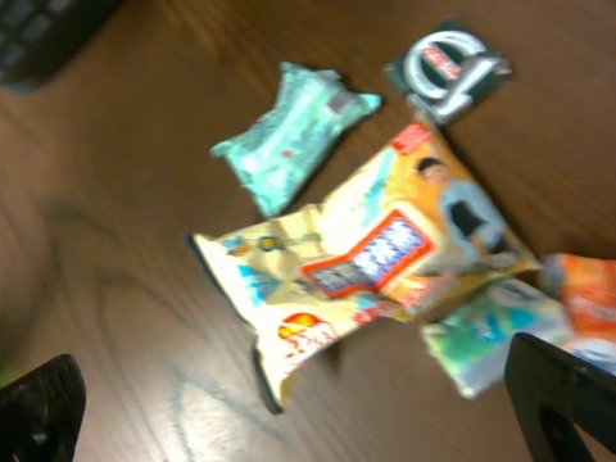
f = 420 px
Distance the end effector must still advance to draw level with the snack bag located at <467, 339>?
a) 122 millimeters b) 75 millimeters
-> a) 122 millimeters
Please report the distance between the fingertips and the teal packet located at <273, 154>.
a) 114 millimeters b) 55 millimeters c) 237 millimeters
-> c) 237 millimeters
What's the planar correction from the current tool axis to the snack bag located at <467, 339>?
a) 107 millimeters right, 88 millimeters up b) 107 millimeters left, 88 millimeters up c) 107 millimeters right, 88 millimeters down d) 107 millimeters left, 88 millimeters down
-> c) 107 millimeters right, 88 millimeters down
